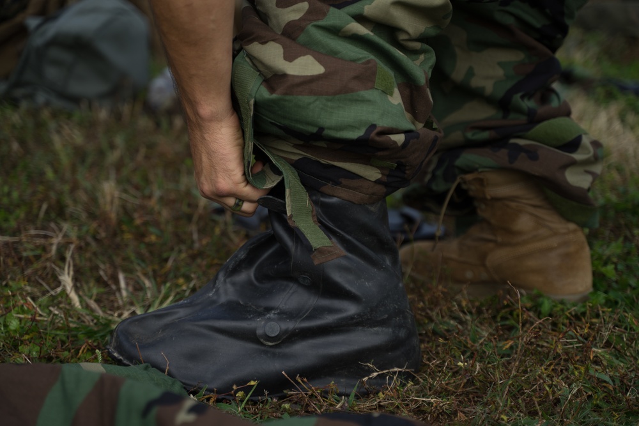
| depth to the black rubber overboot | 0.951 m |
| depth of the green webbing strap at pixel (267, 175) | 0.939 m |
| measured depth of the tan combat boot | 1.142 m |
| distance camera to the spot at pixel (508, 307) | 1.088 m |
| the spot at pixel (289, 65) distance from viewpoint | 0.869 m |
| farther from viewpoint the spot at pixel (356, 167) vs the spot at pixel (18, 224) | the spot at pixel (18, 224) |
